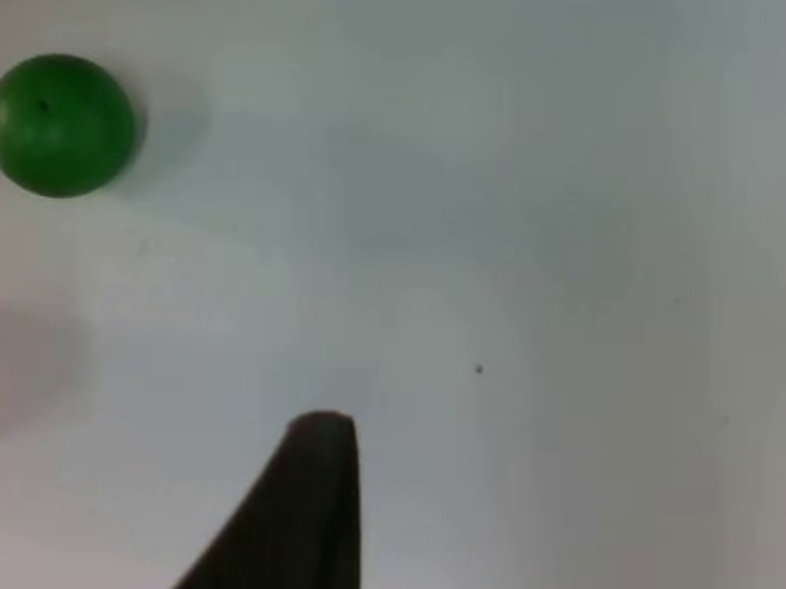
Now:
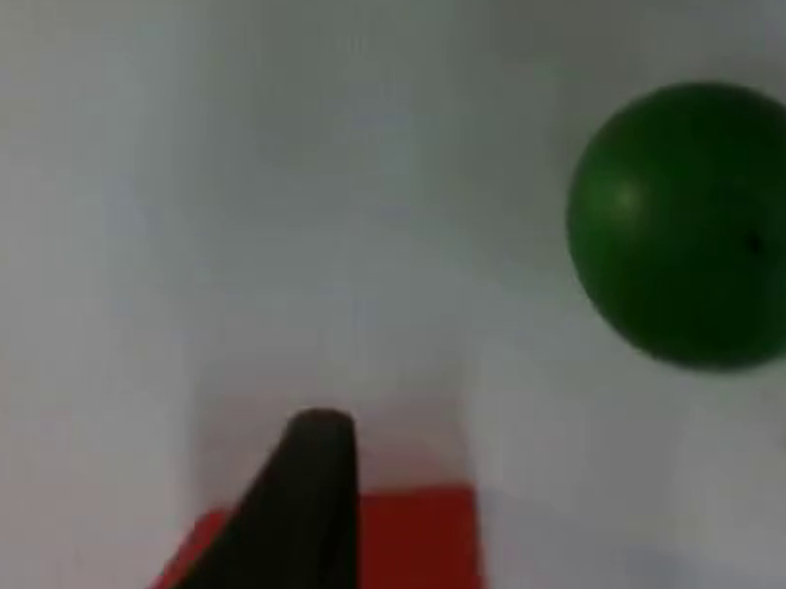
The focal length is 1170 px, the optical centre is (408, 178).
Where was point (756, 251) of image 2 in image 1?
[49, 117]
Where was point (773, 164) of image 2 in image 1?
[63, 80]
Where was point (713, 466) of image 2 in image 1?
[103, 274]
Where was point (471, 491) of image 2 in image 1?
out of view
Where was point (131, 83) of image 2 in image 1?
out of view
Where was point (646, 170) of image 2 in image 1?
[4, 91]
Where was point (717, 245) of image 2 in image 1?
[31, 116]
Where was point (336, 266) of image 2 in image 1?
out of view
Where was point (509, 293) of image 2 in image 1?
out of view
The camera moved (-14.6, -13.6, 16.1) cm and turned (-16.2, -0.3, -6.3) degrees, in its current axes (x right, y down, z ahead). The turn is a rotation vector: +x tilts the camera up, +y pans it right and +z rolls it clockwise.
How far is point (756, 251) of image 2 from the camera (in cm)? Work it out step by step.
Same point in image 1: (49, 117)
Lens distortion: small
Without the rotation = (49, 117) rotated by (16.2, 0.3, 6.3) degrees = (62, -270)
Disparity in x = 62 - 756 = -694 px
Pixels from centre = 62 - 408 = -346 px
Depth = (focal length * move right - pixels from centre * move ahead) / disparity = (1170 * (-14.6) - (-346) * 16.1) / (-694) = (-17082 - (-5570.6)) / (-694) = -11511.4 / (-694) = 16.6 cm
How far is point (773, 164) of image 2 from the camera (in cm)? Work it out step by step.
Same point in image 1: (63, 80)
Lens distortion: small
Without the rotation = (63, 80) rotated by (16.2, 0.3, 6.3) degrees = (78, -311)
Disparity in x = 78 - 773 = -695 px
Pixels from centre = 78 - 408 = -330 px
Depth = (focal length * move right - pixels from centre * move ahead) / disparity = (1170 * (-14.6) - (-330) * 16.1) / (-695) = (-17082 - (-5313)) / (-695) = -11769 / (-695) = 16.9 cm
